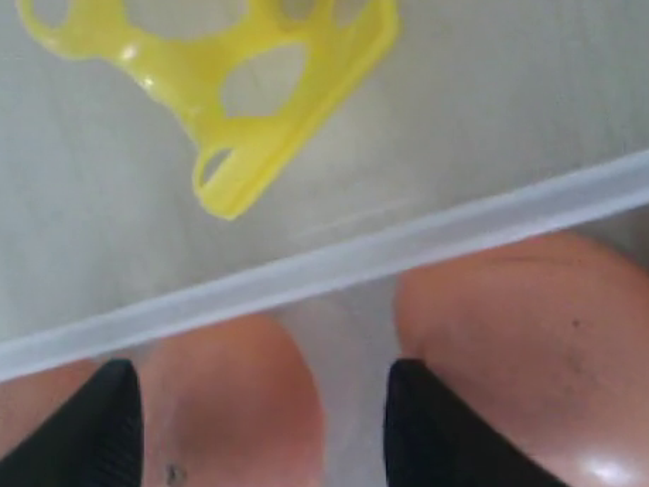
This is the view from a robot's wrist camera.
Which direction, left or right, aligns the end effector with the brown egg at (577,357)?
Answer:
right
